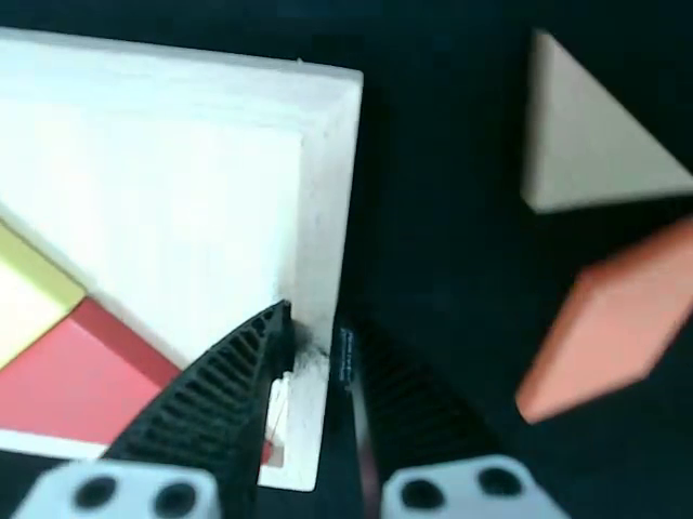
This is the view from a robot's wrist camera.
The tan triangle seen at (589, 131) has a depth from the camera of 9.9 centimetres.
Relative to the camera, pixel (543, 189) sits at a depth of 10.7 centimetres.
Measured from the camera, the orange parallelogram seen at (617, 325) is 12.5 centimetres away.
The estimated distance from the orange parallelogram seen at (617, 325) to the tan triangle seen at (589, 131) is 5.4 centimetres.
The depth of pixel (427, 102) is 10.4 centimetres.
